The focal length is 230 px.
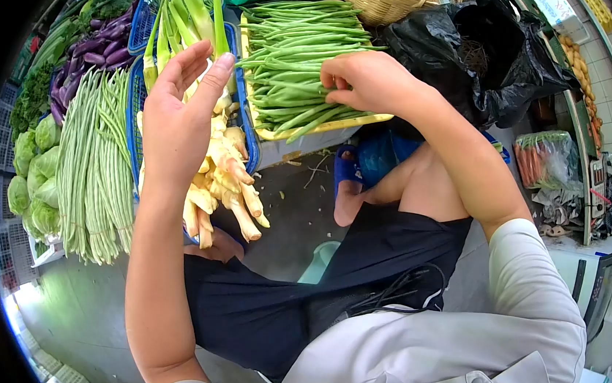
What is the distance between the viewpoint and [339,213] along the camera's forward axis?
738 millimetres

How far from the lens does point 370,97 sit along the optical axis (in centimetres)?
25.6

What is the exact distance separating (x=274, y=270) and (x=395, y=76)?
76.0cm

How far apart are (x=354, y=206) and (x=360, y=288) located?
1.067ft

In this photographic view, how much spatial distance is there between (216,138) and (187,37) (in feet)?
0.815

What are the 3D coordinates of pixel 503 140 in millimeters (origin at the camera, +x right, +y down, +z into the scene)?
(1159, -316, 920)

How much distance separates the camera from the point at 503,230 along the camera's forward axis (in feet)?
0.753

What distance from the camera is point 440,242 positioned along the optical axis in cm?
34.5

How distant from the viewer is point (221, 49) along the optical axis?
0.340 metres

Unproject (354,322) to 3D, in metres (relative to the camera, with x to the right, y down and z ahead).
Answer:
(0.078, 0.224, 0.332)

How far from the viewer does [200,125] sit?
159 mm

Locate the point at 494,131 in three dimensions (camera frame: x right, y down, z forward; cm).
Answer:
(103.4, -34.8, 89.2)

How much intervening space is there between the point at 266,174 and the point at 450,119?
0.656m

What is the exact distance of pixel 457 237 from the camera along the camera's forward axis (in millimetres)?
346

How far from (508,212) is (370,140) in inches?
21.73

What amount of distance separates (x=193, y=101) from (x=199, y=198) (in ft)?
0.495

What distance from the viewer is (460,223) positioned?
0.334m

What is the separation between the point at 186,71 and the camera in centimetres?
19.2
